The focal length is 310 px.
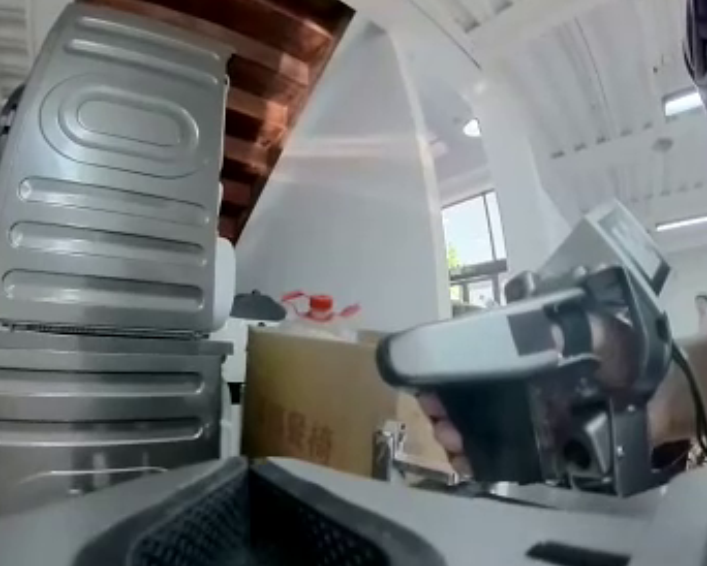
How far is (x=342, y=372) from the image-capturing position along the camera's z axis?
0.649 metres

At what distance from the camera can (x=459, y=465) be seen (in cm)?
18.2

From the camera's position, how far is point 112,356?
1.438 ft

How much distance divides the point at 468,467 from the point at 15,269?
0.673 m

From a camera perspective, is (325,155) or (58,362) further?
(325,155)

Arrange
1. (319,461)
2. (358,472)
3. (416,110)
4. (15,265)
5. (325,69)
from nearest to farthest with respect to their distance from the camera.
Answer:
(15,265), (358,472), (319,461), (416,110), (325,69)

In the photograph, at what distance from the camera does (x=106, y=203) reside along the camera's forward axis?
0.471 metres

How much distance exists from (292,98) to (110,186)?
1.460 metres

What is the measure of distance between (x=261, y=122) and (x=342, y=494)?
74.92 inches

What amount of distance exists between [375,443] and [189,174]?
0.664 metres

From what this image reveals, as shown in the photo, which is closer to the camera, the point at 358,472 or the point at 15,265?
the point at 15,265

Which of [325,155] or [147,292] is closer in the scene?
[147,292]

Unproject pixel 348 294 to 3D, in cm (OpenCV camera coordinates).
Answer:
(-2.2, 5.2, 149.0)

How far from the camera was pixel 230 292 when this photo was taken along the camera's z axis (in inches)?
26.79

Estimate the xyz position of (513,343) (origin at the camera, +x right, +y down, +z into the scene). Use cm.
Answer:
(7.5, 2.6, 14.4)

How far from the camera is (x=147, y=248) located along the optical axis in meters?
0.521

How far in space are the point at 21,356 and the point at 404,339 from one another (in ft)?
1.963

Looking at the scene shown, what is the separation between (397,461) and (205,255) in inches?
21.63

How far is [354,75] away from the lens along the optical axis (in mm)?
1585

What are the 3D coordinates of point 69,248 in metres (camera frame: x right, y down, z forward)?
(-0.499, -0.076, 0.408)

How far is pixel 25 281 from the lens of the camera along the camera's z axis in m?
0.342

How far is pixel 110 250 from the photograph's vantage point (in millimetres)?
466

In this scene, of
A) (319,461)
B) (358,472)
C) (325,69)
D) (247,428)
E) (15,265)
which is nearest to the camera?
(15,265)
